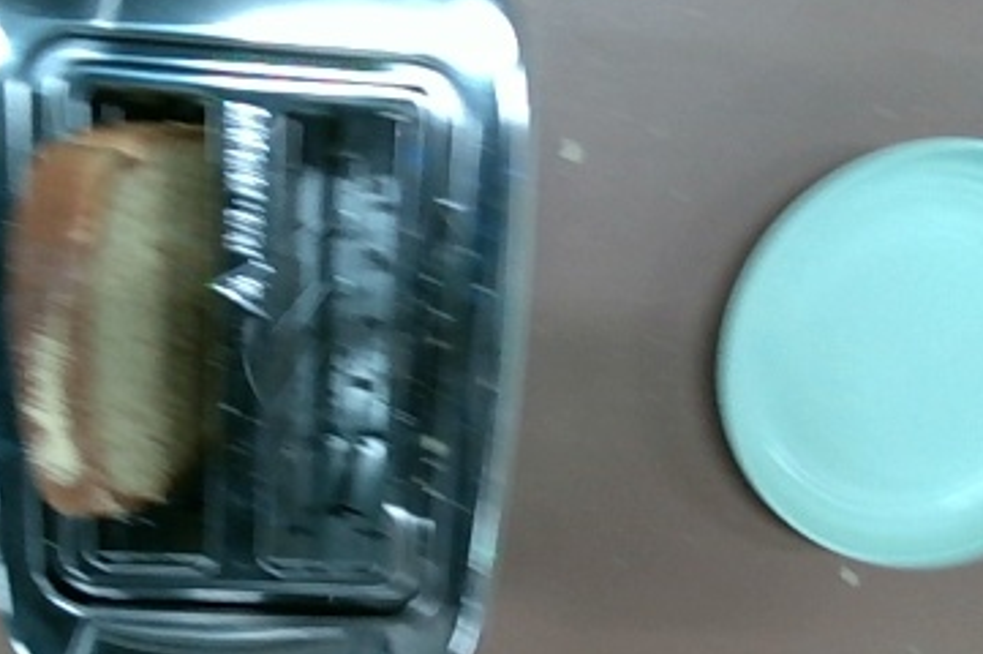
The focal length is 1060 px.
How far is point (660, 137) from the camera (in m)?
0.470
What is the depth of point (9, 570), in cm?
30.8
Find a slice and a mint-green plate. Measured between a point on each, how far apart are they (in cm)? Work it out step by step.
Slice: pixel (115, 232), depth ≈ 26.6 cm
Mint-green plate: pixel (938, 341), depth ≈ 49.6 cm
Gap in the image plane ≈ 30.6 cm
Depth gap = 49.6 - 26.6 = 23.0 cm
Distance = sqrt(gap in the image plane^2 + depth gap^2) = sqrt(30.6^2 + 23.0^2) = 38.3 cm
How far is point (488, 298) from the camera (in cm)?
30.2
